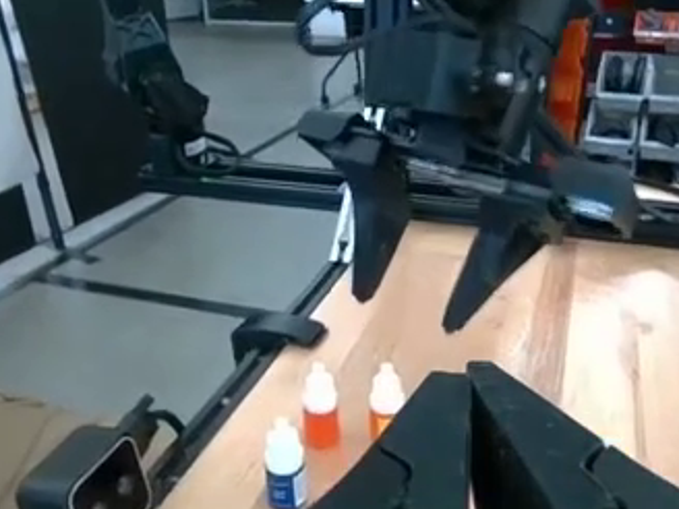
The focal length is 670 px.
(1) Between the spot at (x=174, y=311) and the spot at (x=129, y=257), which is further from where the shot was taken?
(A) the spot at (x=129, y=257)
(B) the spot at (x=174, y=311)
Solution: A
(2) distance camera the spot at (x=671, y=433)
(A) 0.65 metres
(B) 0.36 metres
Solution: B
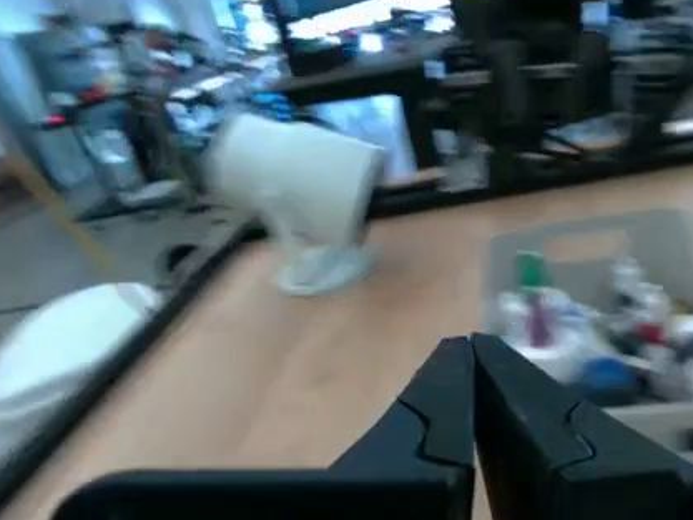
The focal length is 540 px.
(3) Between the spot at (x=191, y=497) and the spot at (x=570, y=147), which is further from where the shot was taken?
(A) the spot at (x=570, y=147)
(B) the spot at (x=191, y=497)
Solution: A
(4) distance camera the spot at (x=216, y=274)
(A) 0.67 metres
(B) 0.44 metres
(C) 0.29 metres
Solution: A
